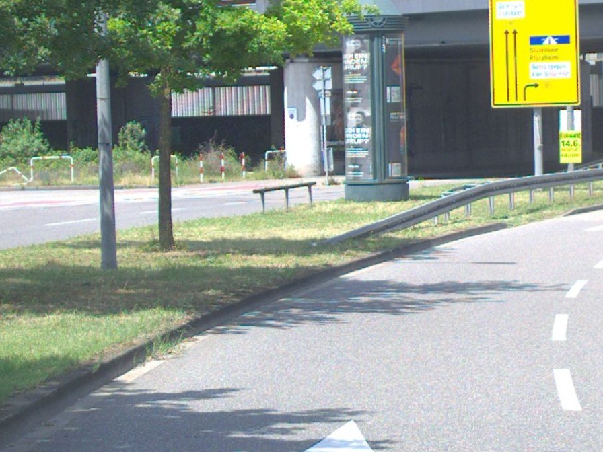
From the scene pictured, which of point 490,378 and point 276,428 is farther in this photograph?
point 490,378

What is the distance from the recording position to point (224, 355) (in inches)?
746

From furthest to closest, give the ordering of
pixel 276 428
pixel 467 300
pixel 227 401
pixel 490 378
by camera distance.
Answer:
1. pixel 467 300
2. pixel 490 378
3. pixel 227 401
4. pixel 276 428

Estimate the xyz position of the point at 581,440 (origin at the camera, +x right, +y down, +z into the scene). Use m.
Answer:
(1.67, 1.27, 13.71)

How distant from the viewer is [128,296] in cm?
2400

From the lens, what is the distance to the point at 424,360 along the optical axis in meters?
18.7

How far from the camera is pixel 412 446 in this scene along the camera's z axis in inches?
526

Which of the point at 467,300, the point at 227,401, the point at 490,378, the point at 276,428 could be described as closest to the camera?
the point at 276,428

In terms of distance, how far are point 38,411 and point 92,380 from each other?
1905 mm

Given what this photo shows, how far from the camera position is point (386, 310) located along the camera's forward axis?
80.5 ft

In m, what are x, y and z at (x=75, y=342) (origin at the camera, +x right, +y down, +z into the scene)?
(-1.78, 0.91, 18.26)

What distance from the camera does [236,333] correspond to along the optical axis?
2130 centimetres

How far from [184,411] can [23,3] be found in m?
6.35

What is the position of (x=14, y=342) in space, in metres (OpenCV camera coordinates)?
(-2.30, 0.92, 18.52)

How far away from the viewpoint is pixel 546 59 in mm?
62331

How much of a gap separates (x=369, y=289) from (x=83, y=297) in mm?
5196

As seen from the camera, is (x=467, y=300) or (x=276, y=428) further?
(x=467, y=300)

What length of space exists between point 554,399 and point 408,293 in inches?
449

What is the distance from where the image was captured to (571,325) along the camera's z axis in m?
23.0

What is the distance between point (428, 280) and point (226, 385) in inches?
542

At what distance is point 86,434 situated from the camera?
44.6 feet

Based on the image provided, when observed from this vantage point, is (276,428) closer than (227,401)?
Yes

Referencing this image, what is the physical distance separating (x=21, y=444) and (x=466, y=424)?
10.1ft
